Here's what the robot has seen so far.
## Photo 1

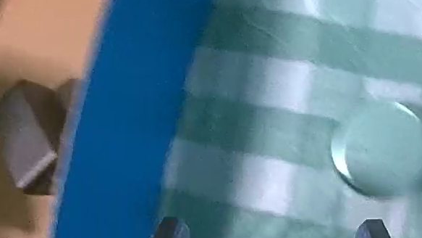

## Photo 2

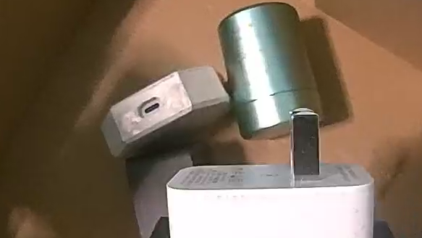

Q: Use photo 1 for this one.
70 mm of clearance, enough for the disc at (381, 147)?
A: Yes.
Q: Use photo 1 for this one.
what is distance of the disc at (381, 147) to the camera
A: 187 mm.
